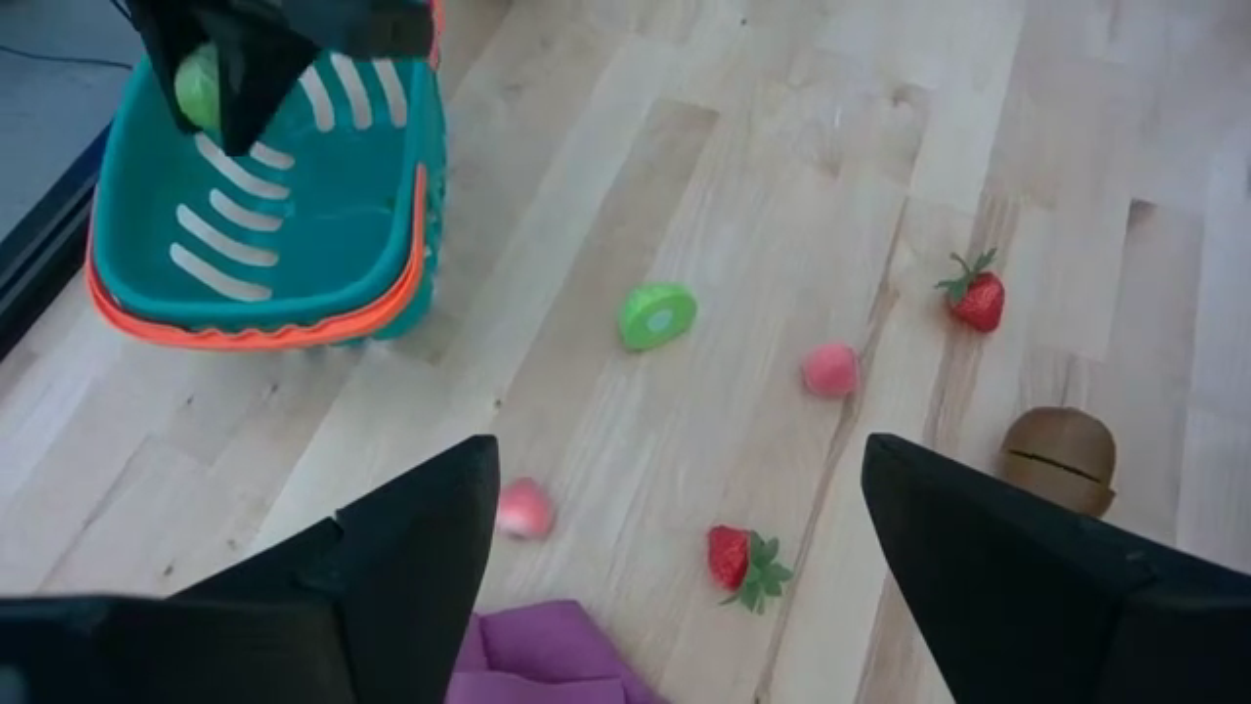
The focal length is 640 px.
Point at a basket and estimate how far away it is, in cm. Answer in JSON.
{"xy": [266, 251], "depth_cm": 41.0}
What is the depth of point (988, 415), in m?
0.367
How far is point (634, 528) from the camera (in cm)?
34.7
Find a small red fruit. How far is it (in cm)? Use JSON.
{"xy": [974, 292], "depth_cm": 37.2}
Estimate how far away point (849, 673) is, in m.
0.319
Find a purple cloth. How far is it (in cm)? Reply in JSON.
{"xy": [540, 658], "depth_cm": 30.8}
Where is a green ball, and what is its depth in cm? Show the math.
Location: (198, 94)
Edges: (195, 52), (198, 126)
Apparent size = sqrt((198 - 195)^2 + (126 - 52)^2) = 74 px
True size ≈ 3.3 cm
Distance from the camera = focal length * true size / apparent size = 640 * 3.3 / 74 = 28.5 cm
